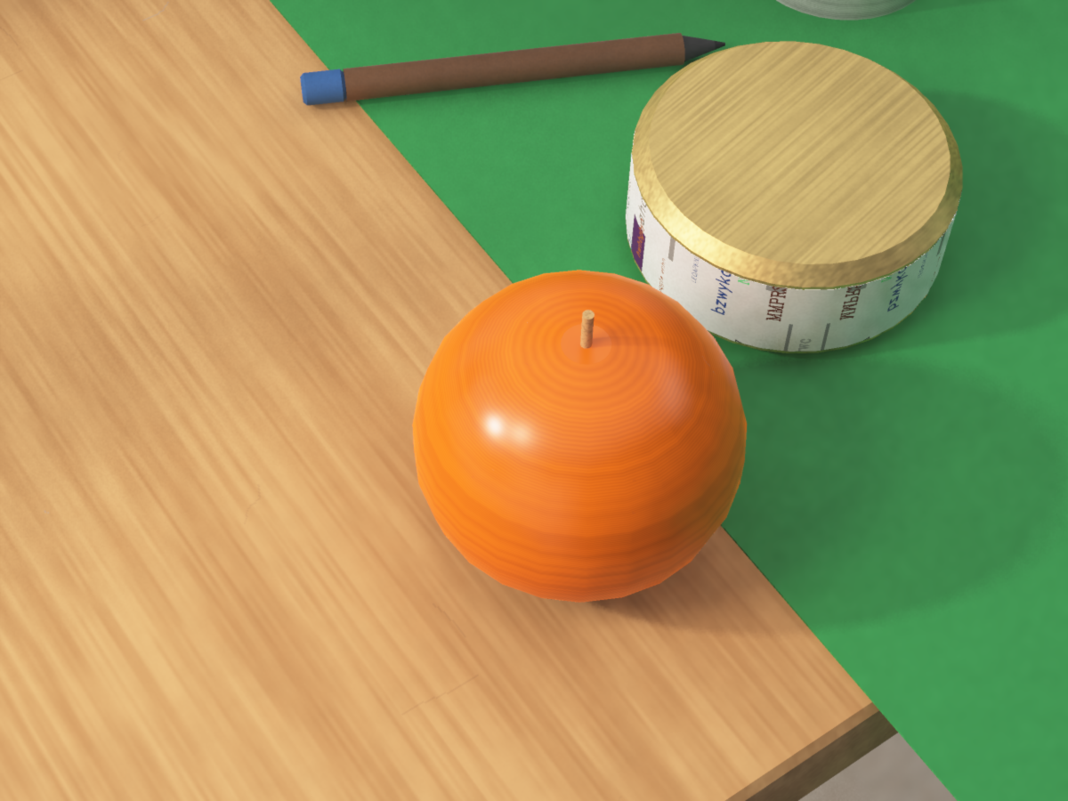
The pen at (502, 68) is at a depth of 54.7 cm.
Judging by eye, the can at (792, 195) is 48.6 cm from the camera.
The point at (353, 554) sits 46.4 cm from the camera.
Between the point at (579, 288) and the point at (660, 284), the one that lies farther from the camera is the point at (660, 284).
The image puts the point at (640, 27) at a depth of 56.9 cm.
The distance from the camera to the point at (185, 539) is 46.5 cm.
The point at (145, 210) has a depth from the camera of 52.5 cm.
